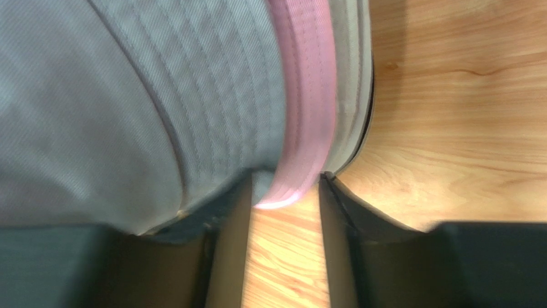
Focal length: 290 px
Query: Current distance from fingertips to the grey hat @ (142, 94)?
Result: about 8 cm
